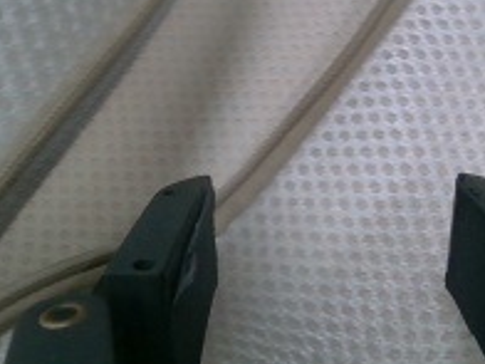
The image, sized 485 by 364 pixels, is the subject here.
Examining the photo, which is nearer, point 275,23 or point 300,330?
point 300,330

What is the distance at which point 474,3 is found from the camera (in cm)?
11.8

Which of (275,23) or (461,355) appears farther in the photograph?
(275,23)

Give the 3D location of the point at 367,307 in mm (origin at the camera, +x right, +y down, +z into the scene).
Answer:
(21, 21, 89)

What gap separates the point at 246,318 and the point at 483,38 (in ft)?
0.257

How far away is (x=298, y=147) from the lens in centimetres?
10.3

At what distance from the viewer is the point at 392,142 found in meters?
0.101

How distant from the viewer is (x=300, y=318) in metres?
0.090

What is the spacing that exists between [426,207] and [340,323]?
1.05 inches

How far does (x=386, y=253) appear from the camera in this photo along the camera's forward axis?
0.093 metres

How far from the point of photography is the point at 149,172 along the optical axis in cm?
10.5

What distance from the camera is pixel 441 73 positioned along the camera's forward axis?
0.109 metres

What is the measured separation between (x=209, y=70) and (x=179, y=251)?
5.4 centimetres

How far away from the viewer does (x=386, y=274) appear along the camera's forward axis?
92 millimetres

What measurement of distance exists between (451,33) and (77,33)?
8.1 centimetres

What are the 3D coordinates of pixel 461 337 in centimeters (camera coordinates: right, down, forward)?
(3.6, 2.6, 8.6)
